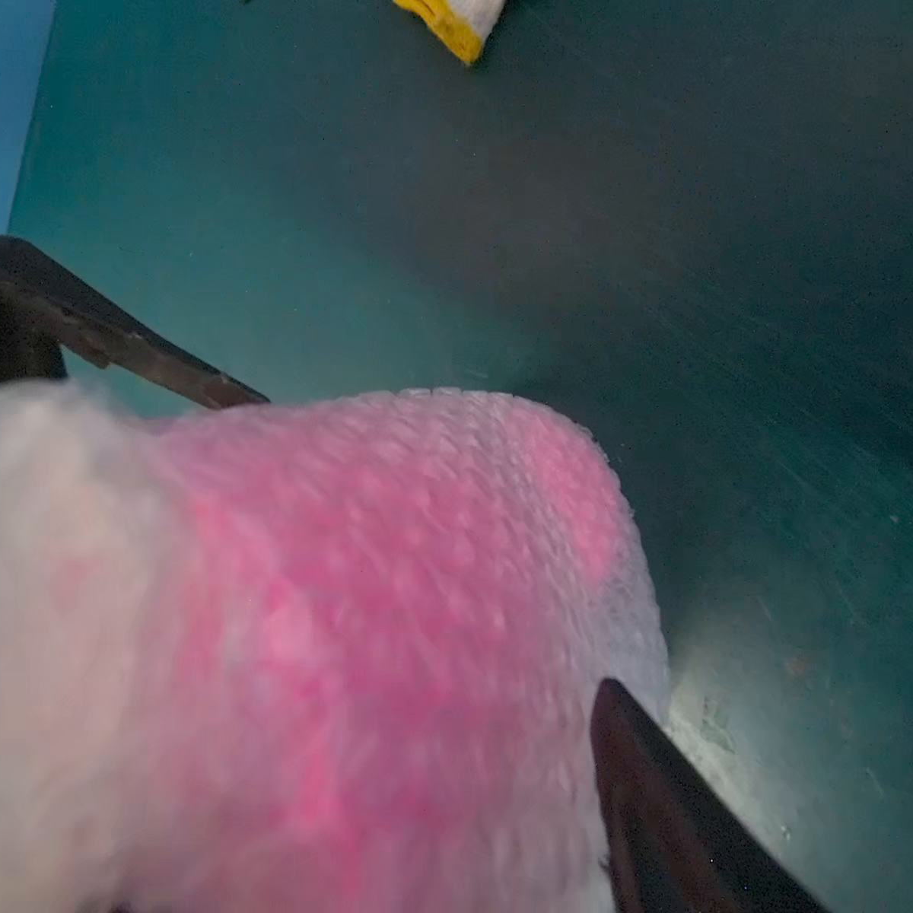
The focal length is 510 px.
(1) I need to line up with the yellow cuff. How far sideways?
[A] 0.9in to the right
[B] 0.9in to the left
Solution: A
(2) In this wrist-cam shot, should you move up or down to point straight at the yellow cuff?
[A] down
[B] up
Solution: B
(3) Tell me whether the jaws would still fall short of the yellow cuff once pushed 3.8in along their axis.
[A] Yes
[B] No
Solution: A
